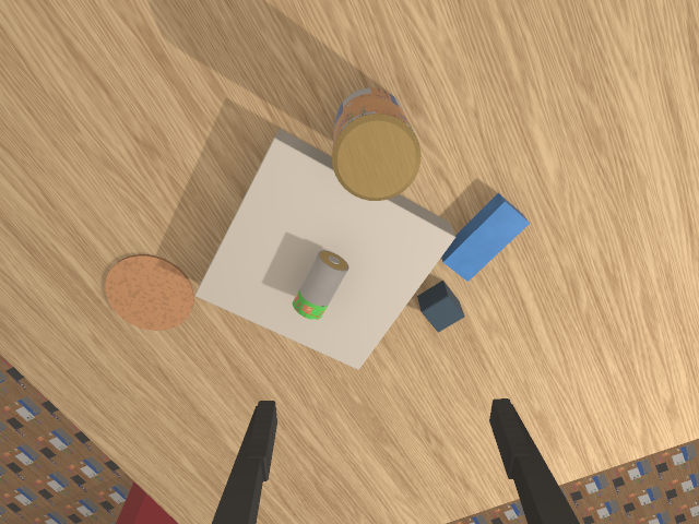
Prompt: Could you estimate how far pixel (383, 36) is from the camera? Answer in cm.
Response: ~45.4 centimeters

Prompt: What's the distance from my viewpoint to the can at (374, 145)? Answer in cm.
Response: ~37.5 centimeters

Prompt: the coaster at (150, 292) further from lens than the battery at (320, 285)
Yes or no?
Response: Yes

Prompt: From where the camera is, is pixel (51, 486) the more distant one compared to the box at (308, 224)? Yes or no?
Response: Yes

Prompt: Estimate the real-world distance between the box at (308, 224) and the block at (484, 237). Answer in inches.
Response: ~6.9 inches

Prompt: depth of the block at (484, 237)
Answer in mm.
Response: ~516 millimeters

